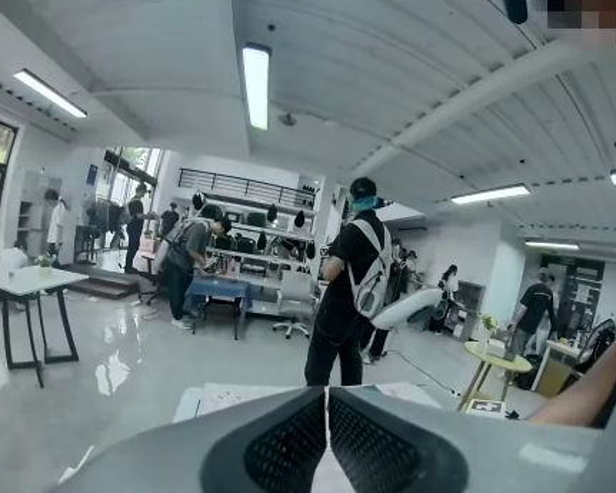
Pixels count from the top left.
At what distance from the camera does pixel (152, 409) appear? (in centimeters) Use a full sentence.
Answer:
The z-distance from the camera to pixel (152, 409) is 109.1 centimeters.
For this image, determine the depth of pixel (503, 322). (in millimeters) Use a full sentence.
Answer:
From the viewpoint of this photo, pixel (503, 322) is 3675 millimeters away.
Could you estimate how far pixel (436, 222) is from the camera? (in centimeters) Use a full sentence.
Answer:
The z-distance from the camera to pixel (436, 222) is 518.6 centimeters.
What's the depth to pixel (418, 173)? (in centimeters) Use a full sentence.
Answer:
Pixel (418, 173) sits 325.2 centimeters from the camera.
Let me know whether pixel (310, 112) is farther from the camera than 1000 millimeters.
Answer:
Yes.
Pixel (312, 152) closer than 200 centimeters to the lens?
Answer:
No.
